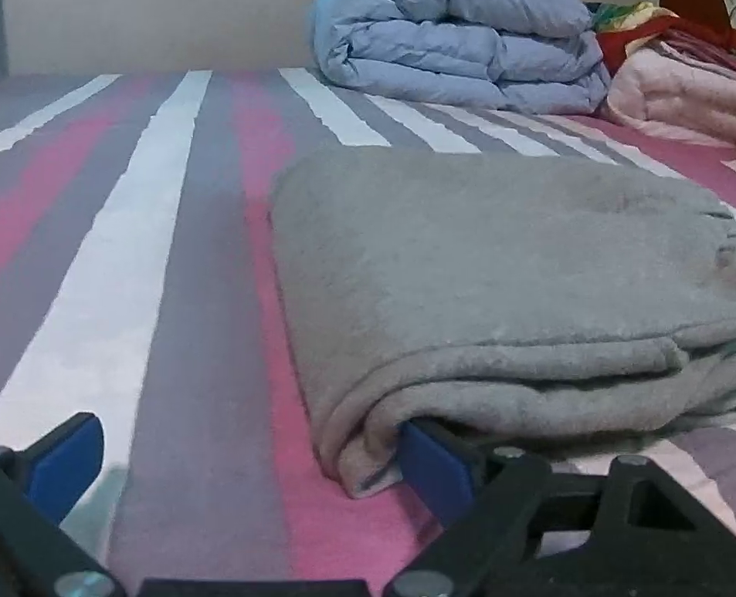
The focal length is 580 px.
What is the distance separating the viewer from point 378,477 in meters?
0.16

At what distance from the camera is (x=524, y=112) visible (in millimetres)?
952

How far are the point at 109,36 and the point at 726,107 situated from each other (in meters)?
1.60

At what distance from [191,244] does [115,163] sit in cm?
20.6

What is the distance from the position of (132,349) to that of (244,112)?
1.691 feet

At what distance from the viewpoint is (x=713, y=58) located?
0.94 m

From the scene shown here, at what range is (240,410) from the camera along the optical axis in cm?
19.2

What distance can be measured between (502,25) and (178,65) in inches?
40.31

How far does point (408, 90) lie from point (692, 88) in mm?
582

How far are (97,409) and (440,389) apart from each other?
0.12 metres

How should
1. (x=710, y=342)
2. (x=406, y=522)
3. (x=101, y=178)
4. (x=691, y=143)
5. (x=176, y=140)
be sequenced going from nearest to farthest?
(x=406, y=522) < (x=710, y=342) < (x=101, y=178) < (x=176, y=140) < (x=691, y=143)

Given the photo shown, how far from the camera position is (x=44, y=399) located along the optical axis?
183 mm

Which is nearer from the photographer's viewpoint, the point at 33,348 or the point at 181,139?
the point at 33,348

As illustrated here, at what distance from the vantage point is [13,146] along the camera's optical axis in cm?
50.4

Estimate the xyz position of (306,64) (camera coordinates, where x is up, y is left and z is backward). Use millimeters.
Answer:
(709, 166, -1636)

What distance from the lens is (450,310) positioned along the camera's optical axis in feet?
0.55

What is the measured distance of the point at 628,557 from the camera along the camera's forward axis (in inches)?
2.58

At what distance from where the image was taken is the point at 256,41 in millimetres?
1564

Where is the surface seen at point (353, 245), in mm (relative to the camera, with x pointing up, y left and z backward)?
(19, 5, -207)

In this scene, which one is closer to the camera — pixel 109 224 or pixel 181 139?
pixel 109 224

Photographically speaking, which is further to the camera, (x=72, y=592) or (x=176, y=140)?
(x=176, y=140)

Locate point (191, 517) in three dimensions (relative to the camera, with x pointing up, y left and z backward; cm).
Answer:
(-6.1, 4.7, -14.6)

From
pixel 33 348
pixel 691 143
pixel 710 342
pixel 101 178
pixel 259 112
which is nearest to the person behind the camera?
pixel 710 342
